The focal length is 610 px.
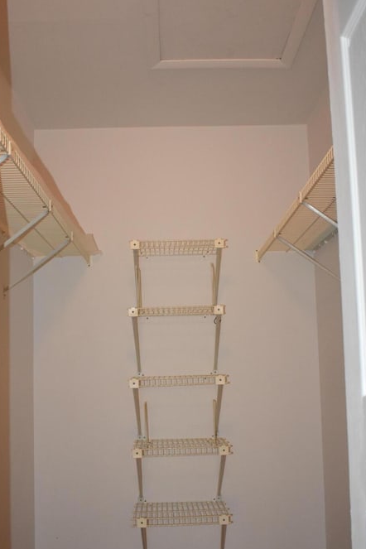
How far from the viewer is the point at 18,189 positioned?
7.32 ft

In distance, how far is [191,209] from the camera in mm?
3617

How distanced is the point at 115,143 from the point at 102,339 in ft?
3.82

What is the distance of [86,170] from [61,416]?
56.3 inches

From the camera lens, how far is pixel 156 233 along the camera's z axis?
3592 millimetres

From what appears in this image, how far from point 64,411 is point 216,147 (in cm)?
177

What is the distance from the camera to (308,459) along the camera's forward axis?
135 inches

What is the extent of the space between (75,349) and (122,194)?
941 millimetres

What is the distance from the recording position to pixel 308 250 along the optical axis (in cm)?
354

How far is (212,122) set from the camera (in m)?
3.66

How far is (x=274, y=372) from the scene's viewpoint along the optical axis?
3.49 metres

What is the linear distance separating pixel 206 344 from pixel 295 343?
0.51 meters

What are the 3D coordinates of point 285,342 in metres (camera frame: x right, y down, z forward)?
(0.59, 0.39, 3.51)

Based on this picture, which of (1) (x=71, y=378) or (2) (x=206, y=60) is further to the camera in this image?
(1) (x=71, y=378)

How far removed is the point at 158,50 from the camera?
2.82 m

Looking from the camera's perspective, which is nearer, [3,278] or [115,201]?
[3,278]

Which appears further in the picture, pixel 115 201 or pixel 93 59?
pixel 115 201

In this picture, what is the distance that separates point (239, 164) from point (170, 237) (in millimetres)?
604

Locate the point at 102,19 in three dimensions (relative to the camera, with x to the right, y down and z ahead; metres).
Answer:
(-0.33, -1.05, 2.58)

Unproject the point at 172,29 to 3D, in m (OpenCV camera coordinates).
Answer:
(-0.04, -1.05, 2.68)

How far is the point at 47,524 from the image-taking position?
3.34 meters
